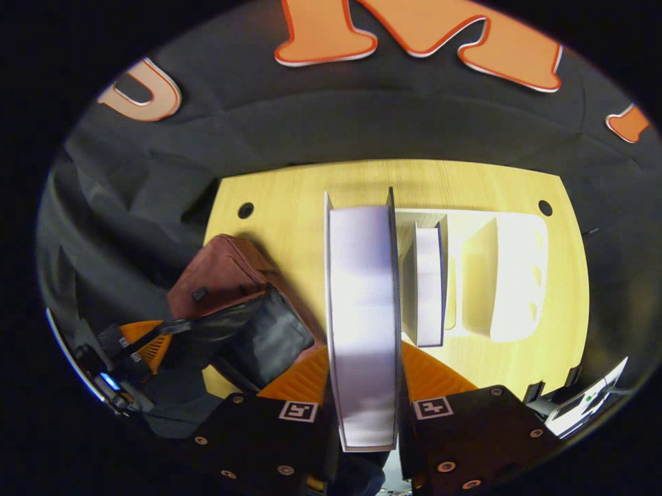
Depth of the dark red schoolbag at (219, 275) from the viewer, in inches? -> I'd estimate 17.2 inches.
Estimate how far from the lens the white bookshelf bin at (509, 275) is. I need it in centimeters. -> It's roughly 25.4 centimeters from the lens.
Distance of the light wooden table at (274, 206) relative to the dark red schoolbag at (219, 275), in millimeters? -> 253 millimeters
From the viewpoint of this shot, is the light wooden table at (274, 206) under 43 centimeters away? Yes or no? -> No.
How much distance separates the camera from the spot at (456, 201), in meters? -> Somewhere near 0.474 meters.
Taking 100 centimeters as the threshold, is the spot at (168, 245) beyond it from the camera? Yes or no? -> No.
